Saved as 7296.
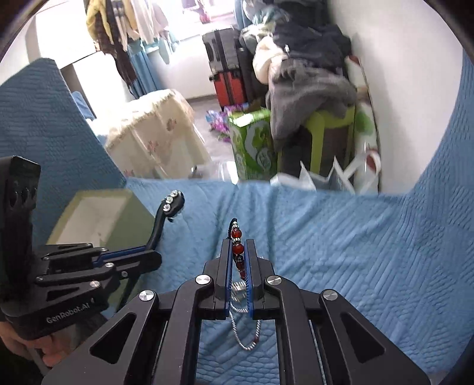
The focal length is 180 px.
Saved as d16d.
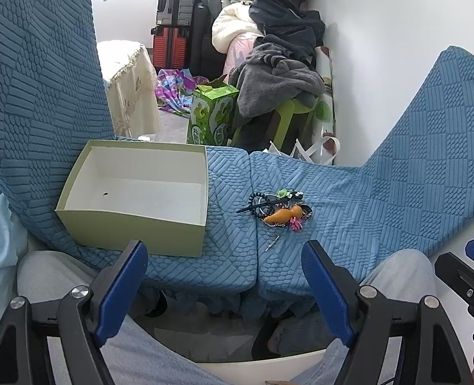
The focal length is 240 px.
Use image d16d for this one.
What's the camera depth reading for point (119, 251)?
It's 39.2 cm away.
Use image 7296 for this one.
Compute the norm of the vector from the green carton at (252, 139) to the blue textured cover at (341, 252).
It comes to 62.0 cm.
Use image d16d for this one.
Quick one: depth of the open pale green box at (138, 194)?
47.8 cm, roughly.
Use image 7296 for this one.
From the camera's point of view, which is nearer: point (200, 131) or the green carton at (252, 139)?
The green carton at (252, 139) is closer.
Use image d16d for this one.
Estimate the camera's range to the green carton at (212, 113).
It's roughly 98.0 cm from the lens.
